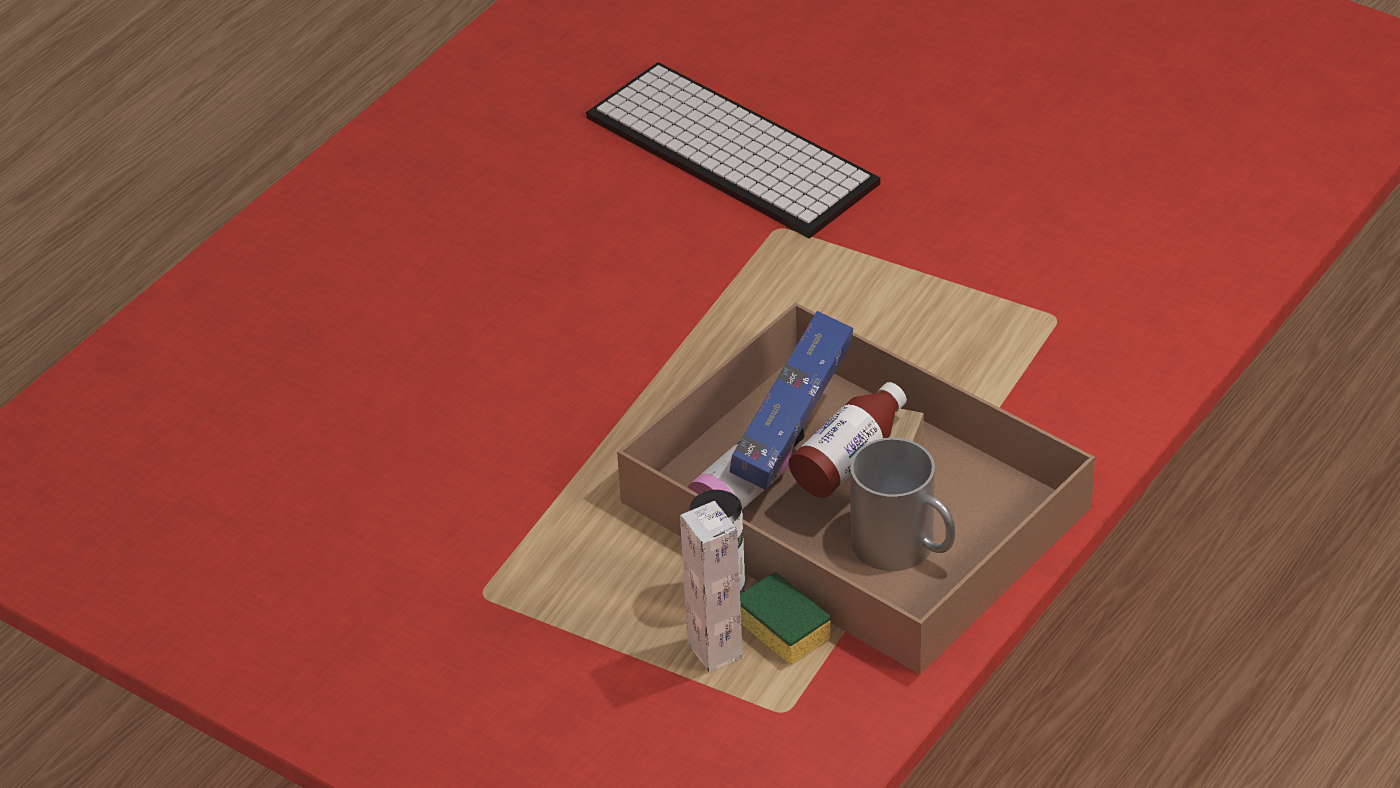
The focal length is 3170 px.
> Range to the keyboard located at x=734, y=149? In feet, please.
12.4 feet.
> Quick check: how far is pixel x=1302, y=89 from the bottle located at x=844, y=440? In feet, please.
3.0 feet.
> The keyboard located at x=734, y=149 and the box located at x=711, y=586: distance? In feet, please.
2.7 feet.
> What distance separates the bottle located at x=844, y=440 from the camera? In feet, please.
10.8 feet.
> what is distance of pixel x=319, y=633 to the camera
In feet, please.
10.7 feet.
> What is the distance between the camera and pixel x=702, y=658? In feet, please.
10.5 feet.
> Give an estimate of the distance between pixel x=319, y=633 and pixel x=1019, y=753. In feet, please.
3.7 feet.
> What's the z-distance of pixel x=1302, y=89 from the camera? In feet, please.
12.7 feet.
